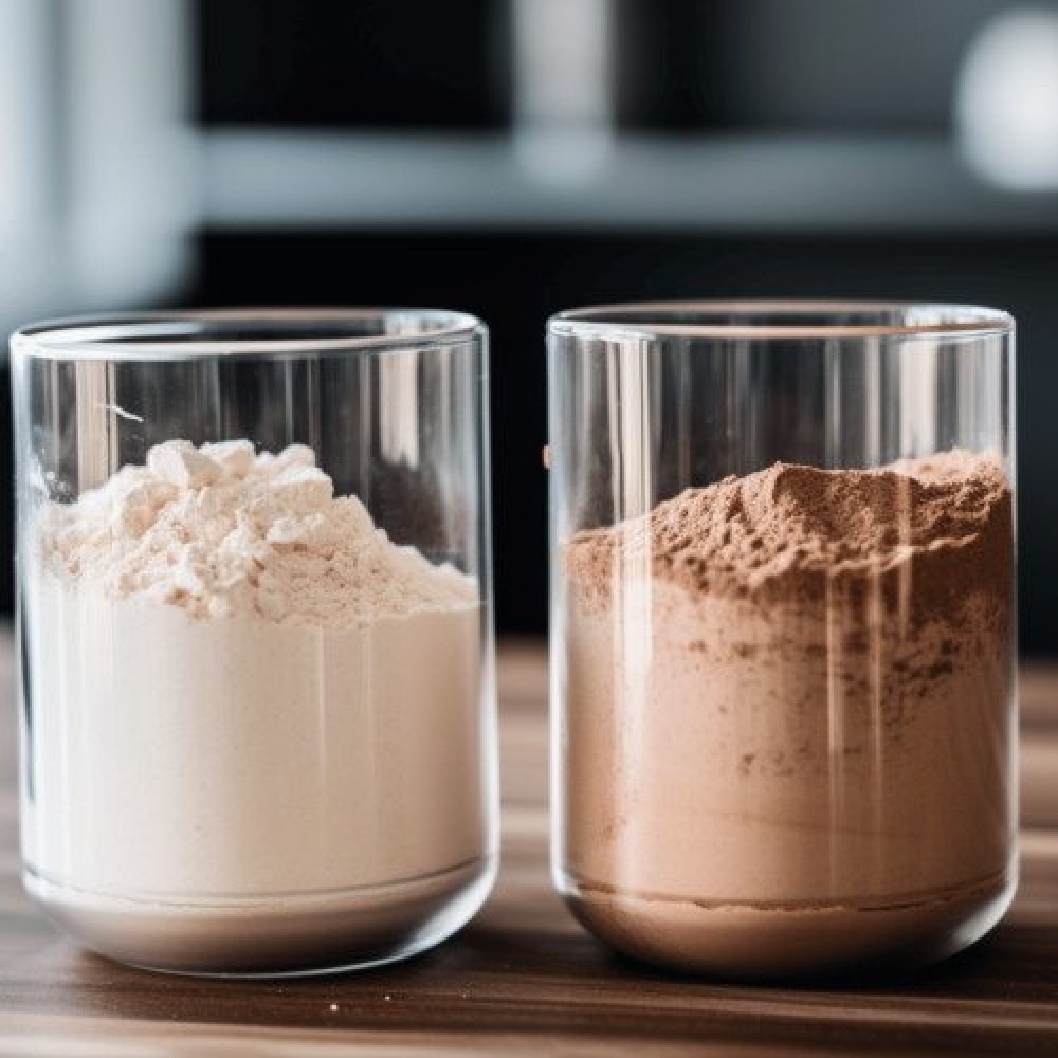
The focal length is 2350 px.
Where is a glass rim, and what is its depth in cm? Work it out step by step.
Pixel: (202, 320)
Opposite edges: (11, 341), (485, 329)
Size in pixels = sqrt((485 - 11)**2 + (341 - 329)**2) = 474 px
Real size ~ 7.9 cm
Distance from the camera = focal length * real size / size in pixels = 2350 * 7.9 / 474 = 39.2 cm
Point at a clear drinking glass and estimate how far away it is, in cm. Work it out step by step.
Pixel: (783, 633)
Opposite edges: (783, 303), (783, 970)
Size in pixels = 970 - 303 = 667 px
Real size ~ 10.1 cm
Distance from the camera = focal length * real size / size in pixels = 2350 * 10.1 / 667 = 35.6 cm
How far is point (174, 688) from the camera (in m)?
0.36
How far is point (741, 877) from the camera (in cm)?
35.2
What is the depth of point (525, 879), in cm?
41.6
